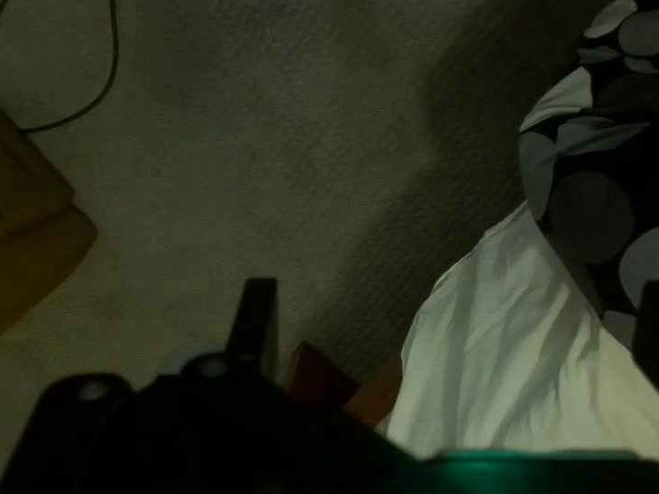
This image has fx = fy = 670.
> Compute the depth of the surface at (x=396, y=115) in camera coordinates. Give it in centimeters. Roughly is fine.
The camera sees the surface at (x=396, y=115) at a depth of 106 cm.
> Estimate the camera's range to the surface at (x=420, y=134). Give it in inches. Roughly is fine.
The distance from the camera to the surface at (x=420, y=134) is 42 in.
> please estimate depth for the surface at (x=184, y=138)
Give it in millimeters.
The surface at (x=184, y=138) sits 1114 mm from the camera.
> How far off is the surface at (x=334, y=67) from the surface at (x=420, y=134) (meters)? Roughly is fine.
From the surface at (x=420, y=134) to the surface at (x=334, y=67) it is 0.17 m.
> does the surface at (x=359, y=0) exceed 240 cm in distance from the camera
No
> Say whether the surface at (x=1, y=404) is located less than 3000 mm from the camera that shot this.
Yes
